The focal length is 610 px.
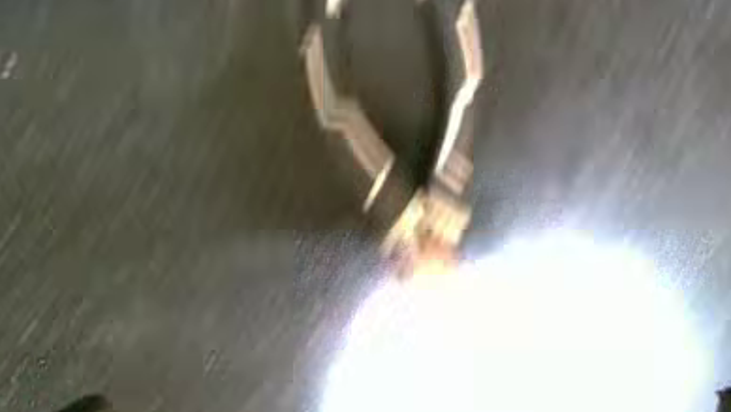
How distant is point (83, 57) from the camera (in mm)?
214

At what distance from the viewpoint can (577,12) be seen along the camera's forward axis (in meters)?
0.208

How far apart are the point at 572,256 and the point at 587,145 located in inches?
1.57

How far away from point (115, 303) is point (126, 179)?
4.4cm

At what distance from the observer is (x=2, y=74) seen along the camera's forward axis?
0.216m

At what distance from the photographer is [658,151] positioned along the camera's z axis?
0.692 ft

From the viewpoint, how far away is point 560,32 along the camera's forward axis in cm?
20.9

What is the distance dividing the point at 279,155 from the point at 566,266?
0.109 meters

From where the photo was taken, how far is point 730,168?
21.1 centimetres

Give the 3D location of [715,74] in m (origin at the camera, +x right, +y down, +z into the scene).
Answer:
(0.124, -0.047, 0.209)

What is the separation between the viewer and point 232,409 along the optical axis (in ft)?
0.722

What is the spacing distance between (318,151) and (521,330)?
3.78 inches

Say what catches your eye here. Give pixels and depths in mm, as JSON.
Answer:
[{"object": "pliers", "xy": [453, 138], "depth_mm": 212}]

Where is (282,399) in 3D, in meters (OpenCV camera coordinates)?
(-0.029, 0.069, 0.219)

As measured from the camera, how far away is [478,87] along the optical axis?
211 millimetres
